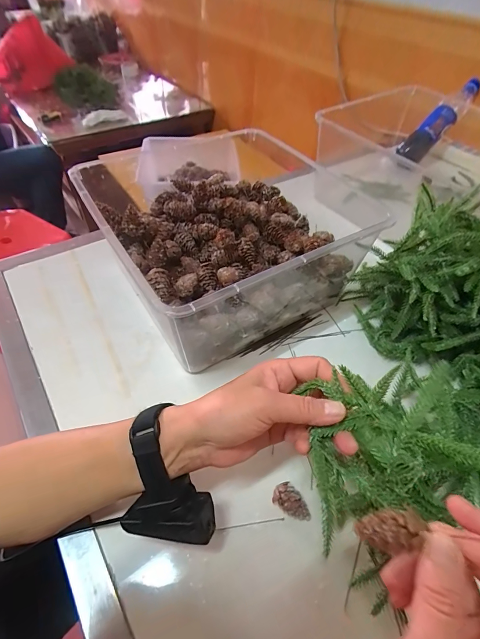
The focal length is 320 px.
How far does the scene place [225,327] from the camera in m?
0.349

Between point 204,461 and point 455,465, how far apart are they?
8.43 inches

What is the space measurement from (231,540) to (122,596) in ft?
0.309

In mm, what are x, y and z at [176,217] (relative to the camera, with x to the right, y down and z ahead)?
(-87, -139, 444)

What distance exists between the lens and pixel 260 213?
446 mm

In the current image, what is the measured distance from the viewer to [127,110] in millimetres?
1578

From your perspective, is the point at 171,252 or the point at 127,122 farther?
the point at 127,122

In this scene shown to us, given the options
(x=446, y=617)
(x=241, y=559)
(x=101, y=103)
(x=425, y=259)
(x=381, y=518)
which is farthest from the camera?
(x=101, y=103)

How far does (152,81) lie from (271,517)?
2.758 m

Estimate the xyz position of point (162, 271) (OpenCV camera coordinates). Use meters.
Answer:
(-0.083, -0.051, 0.346)

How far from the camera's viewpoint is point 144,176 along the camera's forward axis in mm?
1055

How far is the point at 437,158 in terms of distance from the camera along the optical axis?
0.828 meters

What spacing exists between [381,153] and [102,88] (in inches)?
53.28

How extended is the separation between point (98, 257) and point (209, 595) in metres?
0.456

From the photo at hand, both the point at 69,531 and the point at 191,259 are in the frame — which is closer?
the point at 69,531

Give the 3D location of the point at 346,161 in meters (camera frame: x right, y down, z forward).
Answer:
(0.256, -0.379, 0.779)

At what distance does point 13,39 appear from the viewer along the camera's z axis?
4.266 ft

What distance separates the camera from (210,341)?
0.355 metres

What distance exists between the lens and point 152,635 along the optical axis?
9.80 inches

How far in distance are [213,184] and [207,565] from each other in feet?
1.571

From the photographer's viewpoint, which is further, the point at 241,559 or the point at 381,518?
the point at 241,559

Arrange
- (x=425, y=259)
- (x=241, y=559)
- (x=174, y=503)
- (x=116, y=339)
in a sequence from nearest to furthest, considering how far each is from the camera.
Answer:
(x=174, y=503)
(x=241, y=559)
(x=425, y=259)
(x=116, y=339)

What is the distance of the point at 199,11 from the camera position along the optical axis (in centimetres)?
160.8
